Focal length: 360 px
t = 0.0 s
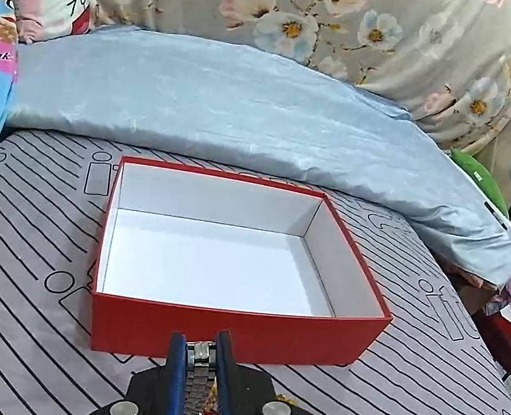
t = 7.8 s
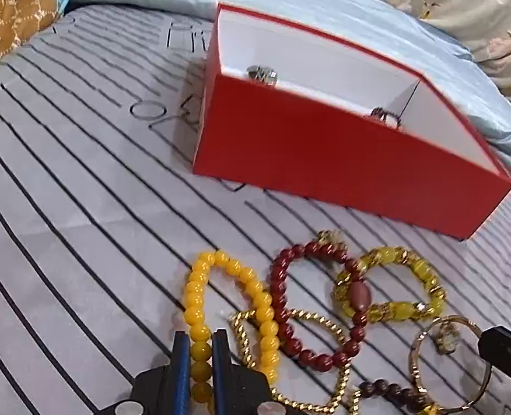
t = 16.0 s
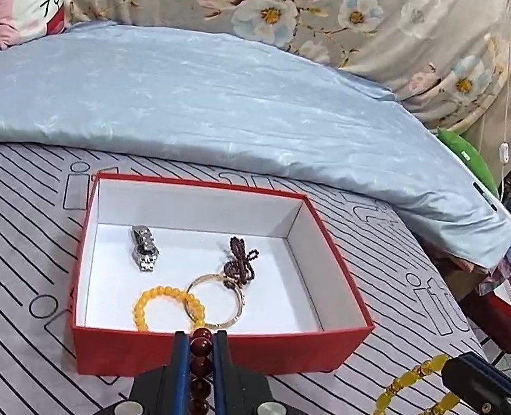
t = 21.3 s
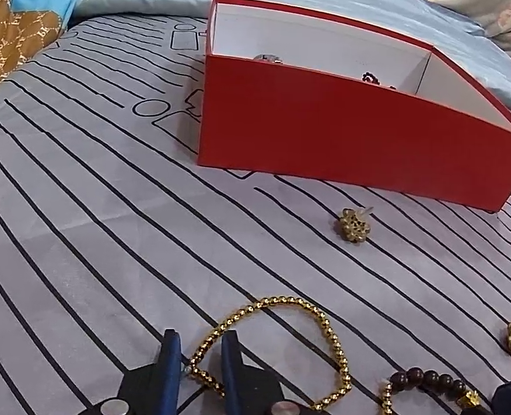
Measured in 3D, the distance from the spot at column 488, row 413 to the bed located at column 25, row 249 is 21 centimetres.
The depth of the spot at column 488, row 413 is 10 centimetres.
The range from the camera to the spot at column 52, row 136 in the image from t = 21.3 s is 20 centimetres.
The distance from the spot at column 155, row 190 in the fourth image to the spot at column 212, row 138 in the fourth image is 4 centimetres.
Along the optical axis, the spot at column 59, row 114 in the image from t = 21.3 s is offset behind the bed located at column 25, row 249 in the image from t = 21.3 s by 8 centimetres.
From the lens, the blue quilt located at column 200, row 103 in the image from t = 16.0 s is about 64 centimetres away.
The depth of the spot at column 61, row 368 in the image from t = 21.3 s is 10 centimetres.
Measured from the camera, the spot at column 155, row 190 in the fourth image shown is 18 centimetres away.
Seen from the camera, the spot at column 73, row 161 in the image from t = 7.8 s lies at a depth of 18 centimetres.
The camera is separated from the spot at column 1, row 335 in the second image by 11 centimetres.
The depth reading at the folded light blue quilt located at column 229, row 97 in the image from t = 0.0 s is 73 centimetres.
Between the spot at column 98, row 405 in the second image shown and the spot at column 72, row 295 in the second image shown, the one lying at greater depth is the spot at column 72, row 295 in the second image shown.
